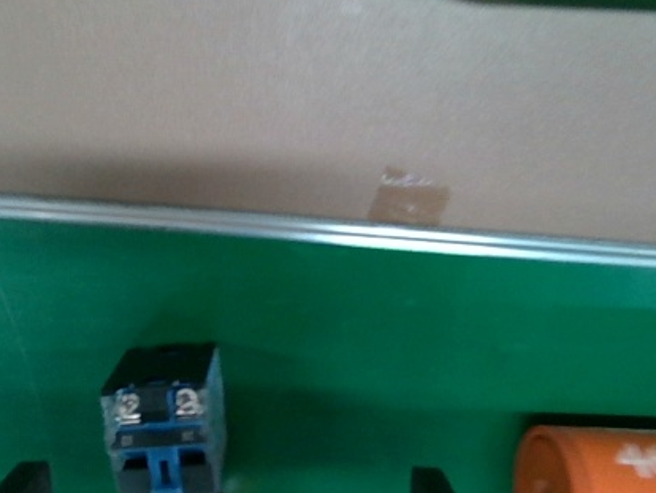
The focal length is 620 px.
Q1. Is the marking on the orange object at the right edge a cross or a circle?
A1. Cross

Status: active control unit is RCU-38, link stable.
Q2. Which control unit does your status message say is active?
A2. The active control unit is RCU-38.

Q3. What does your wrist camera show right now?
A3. A green surface with a metal edge below a beige area, with a blue and black electrical-looking part at the lower left and an orange rounded object at the lower right.

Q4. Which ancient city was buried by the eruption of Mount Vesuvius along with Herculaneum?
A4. Pompeii

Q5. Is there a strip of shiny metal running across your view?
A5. Yes, a shiny metal strip runs across the view.

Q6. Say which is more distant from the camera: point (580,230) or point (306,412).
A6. Point (580,230), by depth.

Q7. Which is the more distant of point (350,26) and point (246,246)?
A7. The more distant is point (350,26).

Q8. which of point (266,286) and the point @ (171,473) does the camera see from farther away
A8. Point (266,286) lies farther out.

